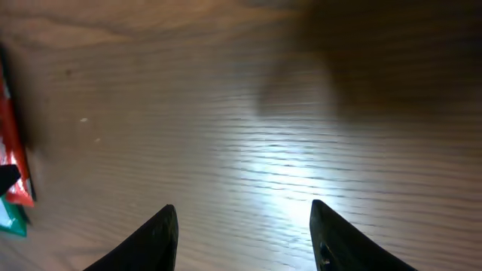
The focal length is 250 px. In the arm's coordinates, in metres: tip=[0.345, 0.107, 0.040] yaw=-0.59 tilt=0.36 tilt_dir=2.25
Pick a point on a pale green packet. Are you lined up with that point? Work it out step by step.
Pale green packet: at (12, 222)
Spot straight below the gripper: (270, 167)
Offset right in the picture ≈ -0.278 m
Offset up in the picture ≈ -0.110 m
Picture right, in the arm's axes = (cos(yaw), sin(yaw)) = (cos(-0.59), sin(-0.59)) = (0.831, -0.556)
Picture up, in the arm's axes = (-sin(yaw), cos(yaw)) = (0.556, 0.831)
Move = offset right · picture right + offset up · picture up = -0.278 · (0.831, -0.556) + (-0.110) · (0.556, 0.831) = (-0.292, 0.063) m
Target = tip + move = (0.345, 0.107) + (-0.292, 0.063) = (0.053, 0.170) m
Distance to move = √((-0.292)² + 0.063²) = 0.299 m
Lined up (within 0.02 m)? 0.299 ≥ 0.02, so no
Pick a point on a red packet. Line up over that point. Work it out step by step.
Red packet: at (12, 150)
Spot straight below the gripper: (270, 167)
Offset right in the picture ≈ -0.234 m
Offset up in the picture ≈ -0.021 m (measured parallel to the ground, though from here the point appears above the landing spot)
Picture right, in the arm's axes = (cos(yaw), sin(yaw)) = (cos(-0.59), sin(-0.59)) = (0.831, -0.556)
Picture up, in the arm's axes = (-sin(yaw), cos(yaw)) = (0.556, 0.831)
Move = offset right · picture right + offset up · picture up = -0.234 · (0.831, -0.556) + (-0.021) · (0.556, 0.831) = (-0.206, 0.113) m
Target = tip + move = (0.345, 0.107) + (-0.206, 0.113) = (0.139, 0.220) m
Distance to move = √((-0.206)² + 0.113²) = 0.235 m
Lined up before the move (within 0.02 m)? 0.235 ≥ 0.02, so no
